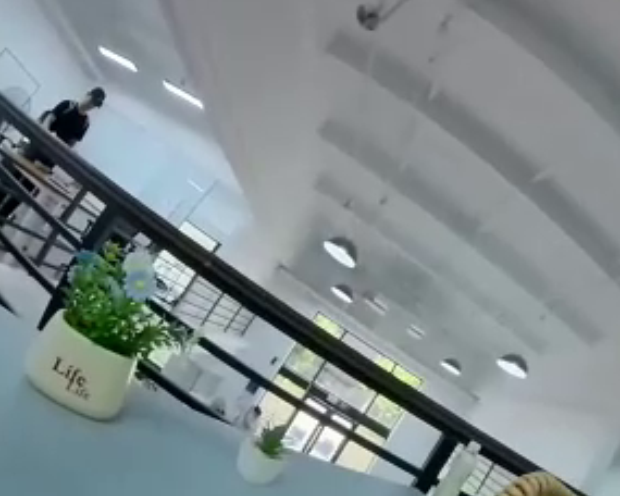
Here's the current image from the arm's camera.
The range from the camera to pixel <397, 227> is 5.51m.
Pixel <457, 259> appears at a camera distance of 4.99m.
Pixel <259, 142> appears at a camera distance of 4.50m.
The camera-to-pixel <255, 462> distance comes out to 0.40m.
